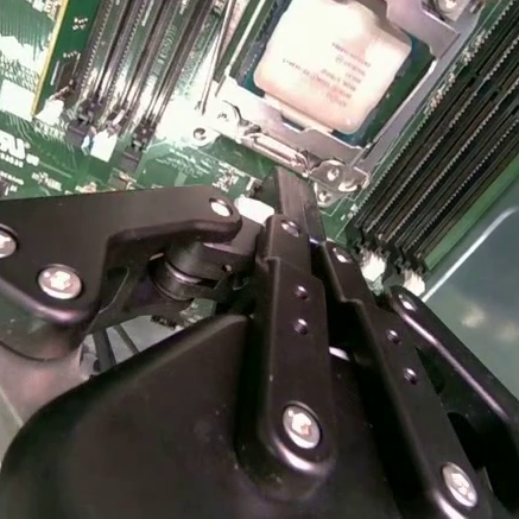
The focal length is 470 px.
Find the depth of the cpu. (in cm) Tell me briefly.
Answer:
Close to 15.9 cm.
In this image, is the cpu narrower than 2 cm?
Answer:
No
